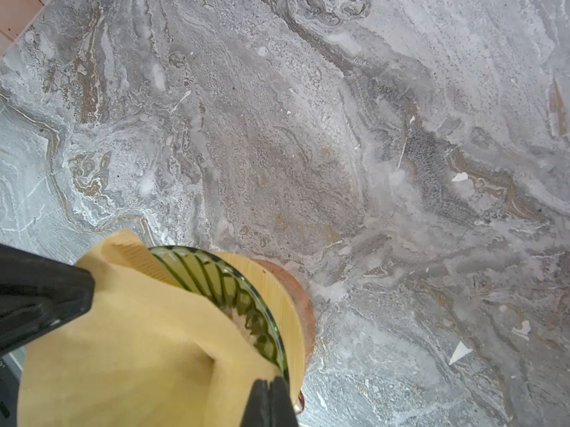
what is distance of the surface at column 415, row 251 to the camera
Its depth is about 0.251 m.
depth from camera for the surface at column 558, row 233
It's 0.244 m away.
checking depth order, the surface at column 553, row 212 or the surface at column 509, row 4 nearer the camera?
Closer: the surface at column 553, row 212
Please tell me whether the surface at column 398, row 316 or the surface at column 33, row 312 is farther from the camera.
The surface at column 398, row 316.
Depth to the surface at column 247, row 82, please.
Roughly 0.302 m from the viewpoint.
